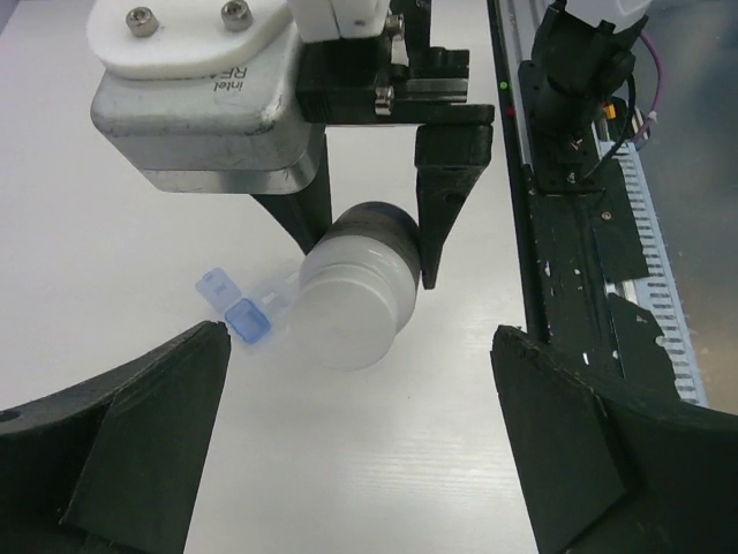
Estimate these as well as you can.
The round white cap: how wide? ~3.7cm
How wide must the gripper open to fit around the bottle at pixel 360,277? ~4.8cm
